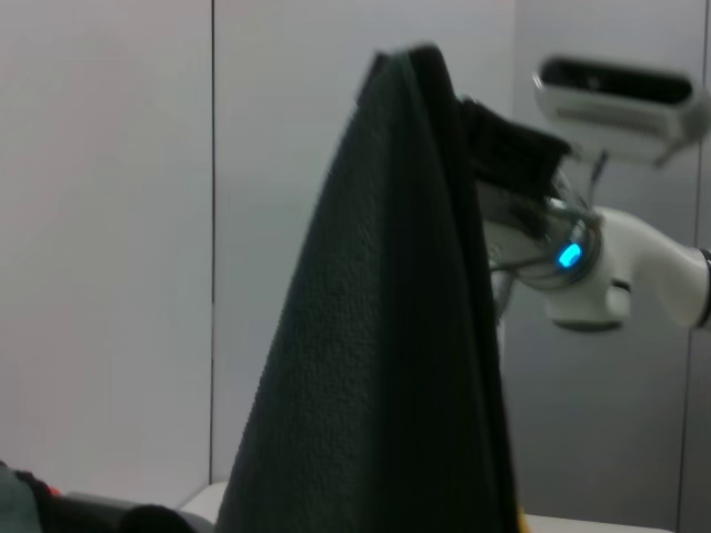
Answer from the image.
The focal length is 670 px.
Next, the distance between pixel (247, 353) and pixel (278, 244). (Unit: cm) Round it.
About 15 cm apart.
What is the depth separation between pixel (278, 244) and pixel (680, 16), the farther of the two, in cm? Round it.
47 cm farther.
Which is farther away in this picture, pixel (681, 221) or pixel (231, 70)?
pixel (681, 221)
